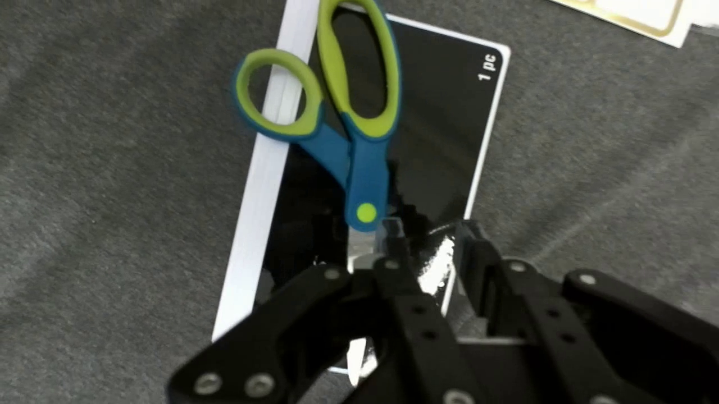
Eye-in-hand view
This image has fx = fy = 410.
What's the z-distance of the black tablet seen at <438, 129> from the camera in millimetres?
Answer:
232 millimetres
The scissors seen at <365, 179> vs the surface at <542, 188>: is the first one nearer the camera?
Answer:
Yes
What's the as-the-crow-flies distance from the surface at <494, 379> to the black tablet seen at <438, 129> in millimetres?
Answer:
168 millimetres
